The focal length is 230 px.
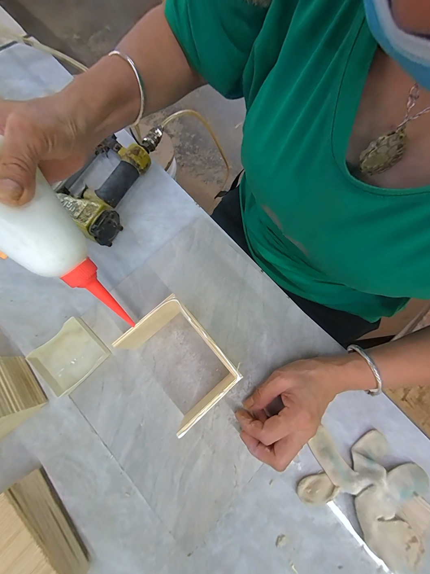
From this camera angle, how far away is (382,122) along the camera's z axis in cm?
17.1

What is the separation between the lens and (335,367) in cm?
25.7

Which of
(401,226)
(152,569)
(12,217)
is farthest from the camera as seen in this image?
(152,569)

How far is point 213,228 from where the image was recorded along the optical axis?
0.366 meters

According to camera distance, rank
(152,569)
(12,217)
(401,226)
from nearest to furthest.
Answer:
(12,217) < (401,226) < (152,569)

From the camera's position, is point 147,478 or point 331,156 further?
point 147,478

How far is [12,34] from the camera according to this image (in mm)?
478

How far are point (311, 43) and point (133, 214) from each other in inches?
11.84

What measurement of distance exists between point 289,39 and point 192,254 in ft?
0.800

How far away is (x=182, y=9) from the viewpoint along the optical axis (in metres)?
0.228

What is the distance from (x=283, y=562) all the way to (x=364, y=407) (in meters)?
0.198

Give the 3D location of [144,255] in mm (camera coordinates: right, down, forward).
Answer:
(-110, -50, 358)

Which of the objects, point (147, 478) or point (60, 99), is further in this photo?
point (147, 478)

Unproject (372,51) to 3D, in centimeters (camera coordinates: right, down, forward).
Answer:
(10.3, -15.4, 14.9)

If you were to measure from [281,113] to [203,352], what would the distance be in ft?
0.918

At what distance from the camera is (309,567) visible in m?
0.252

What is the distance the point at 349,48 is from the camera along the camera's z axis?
15.5 cm

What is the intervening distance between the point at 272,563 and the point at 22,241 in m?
0.409

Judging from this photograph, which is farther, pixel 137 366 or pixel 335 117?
pixel 137 366

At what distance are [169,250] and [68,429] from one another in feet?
0.888

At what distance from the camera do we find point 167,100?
0.281m

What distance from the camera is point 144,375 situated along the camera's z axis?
300 millimetres

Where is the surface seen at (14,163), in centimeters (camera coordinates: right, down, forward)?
(-13.6, -8.4, 15.4)
